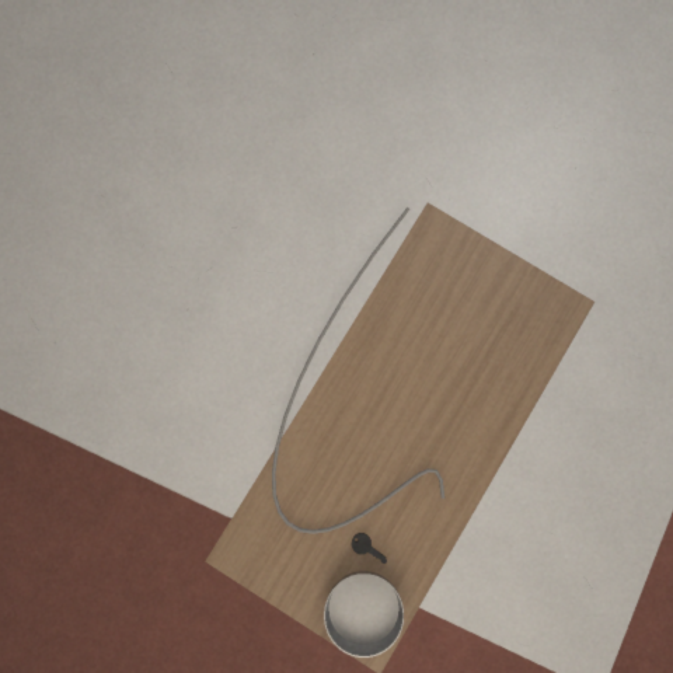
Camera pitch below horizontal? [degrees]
~85°

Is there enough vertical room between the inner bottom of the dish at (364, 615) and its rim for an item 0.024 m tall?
nope

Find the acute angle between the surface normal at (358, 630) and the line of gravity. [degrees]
~0°

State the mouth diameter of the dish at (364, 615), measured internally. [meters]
~0.074 m

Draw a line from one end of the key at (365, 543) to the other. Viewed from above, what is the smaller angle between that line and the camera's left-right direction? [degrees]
~45°

